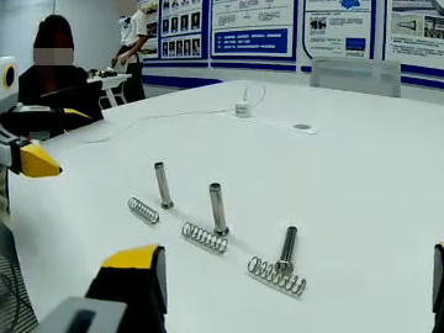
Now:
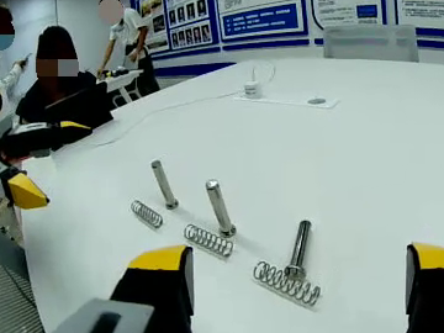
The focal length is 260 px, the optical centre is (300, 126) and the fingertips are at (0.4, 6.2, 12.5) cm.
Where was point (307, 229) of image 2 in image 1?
[294, 234]
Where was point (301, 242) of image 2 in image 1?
[288, 244]
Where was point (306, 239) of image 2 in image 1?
[293, 242]
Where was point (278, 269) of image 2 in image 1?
[269, 264]
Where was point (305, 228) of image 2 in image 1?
[291, 233]
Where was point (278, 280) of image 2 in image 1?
[269, 273]
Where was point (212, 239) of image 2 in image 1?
[208, 237]
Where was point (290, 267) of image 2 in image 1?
[280, 262]
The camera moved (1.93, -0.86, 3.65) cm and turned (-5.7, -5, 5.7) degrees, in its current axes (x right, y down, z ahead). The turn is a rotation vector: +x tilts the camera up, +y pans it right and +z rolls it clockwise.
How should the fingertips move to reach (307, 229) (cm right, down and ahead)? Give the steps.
Match in image 1: (294, 234)
Lens distortion: small
Corrected for the turn = (294, 234) rotated by (5.7, 5, -5.7) degrees = (326, 204)
Disparity in y = 204 - 229 = -25 px
Pixels from centre = 204 - 126 = 78 px
Depth = (focal length · move down - pixels from centre · move ahead) / disparity = (260 · (-0.86) - 78 · 3.65) / (-25) = (-223.6 - 284.7) / (-25) = -508.3 / (-25) = 20.3 cm
Right of the camera ≈ 0.6 cm
Down from the camera ≈ 8.6 cm
From the fingertips = (right, down, depth) - fingertips = (0.6, 8.6, 20.3) - (0.4, 6.2, 12.5) = (0.2, 2.4, 7.8) cm
Would closing now pinch that exact spot? no
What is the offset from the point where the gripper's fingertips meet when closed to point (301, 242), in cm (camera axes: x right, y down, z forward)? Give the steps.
Match in image 1: (288, 244)
Lens distortion: large, but it has little effect on this depth
Corrected for the turn = (288, 244) rotated by (5.7, 5, -5.7) degrees = (321, 214)
Disparity in y = 214 - 242 = -28 px
Pixels from centre = 214 - 126 = 88 px
Depth = (focal length · move down - pixels from centre · move ahead) / disparity = (260 · (-0.86) - 88 · 3.65) / (-28) = (-223.6 - 321.2) / (-28) = -544.8 / (-28) = 19.5 cm
Right of the camera ≈ 0.1 cm
Down from the camera ≈ 9.4 cm
From the fingertips = (right, down, depth) - fingertips = (0.1, 9.4, 19.5) - (0.4, 6.2, 12.5) = (-0.3, 3.2, 7.0) cm
Would closing now pinch that exact spot? no
